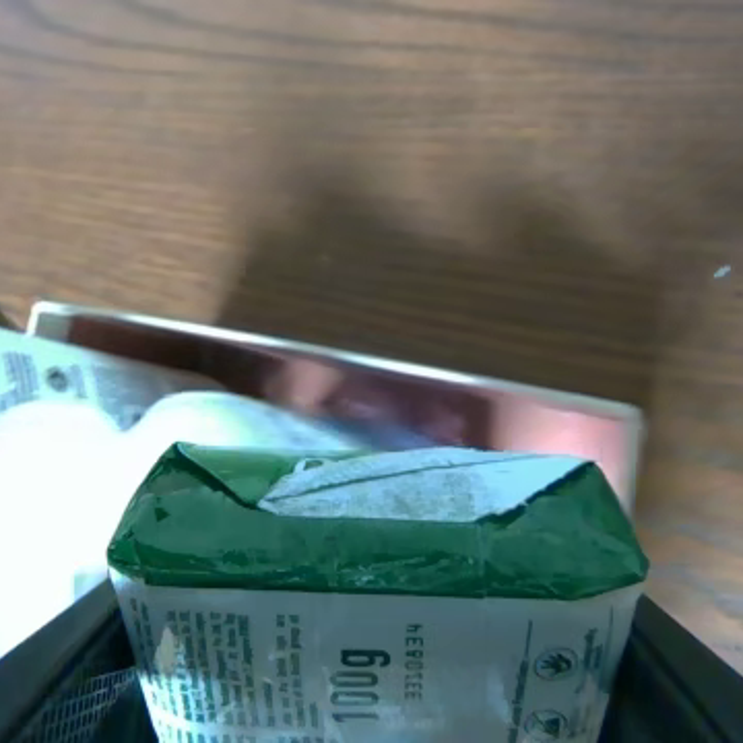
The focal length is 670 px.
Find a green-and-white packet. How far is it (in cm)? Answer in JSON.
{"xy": [372, 589], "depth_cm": 6.6}
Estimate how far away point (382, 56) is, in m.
0.286
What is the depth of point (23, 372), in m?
0.177
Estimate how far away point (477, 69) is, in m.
0.267
